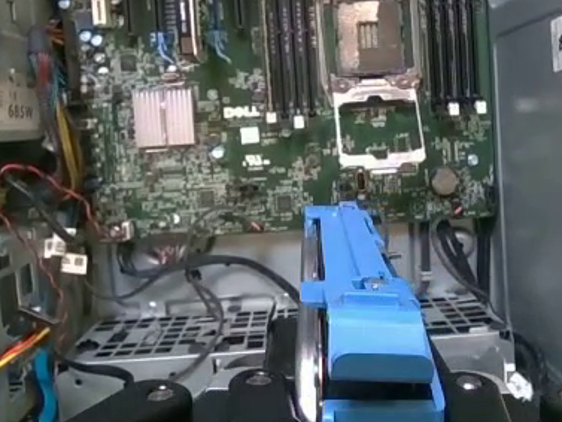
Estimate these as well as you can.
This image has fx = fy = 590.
> Need to know if the point at (196, 415) is further from the camera than the point at (81, 105).
No.
> Distance of the point at (430, 397) from the lens? Give it in metres. Roughly is fine.
0.11 meters.
> How far is the point at (510, 105) from where the picture was taken? Give it in metres. Roughly is fine.
0.41 meters.
> At what distance from the camera does the point at (18, 331) appear? Give it in metres. Roughly is fine.
0.33 meters.
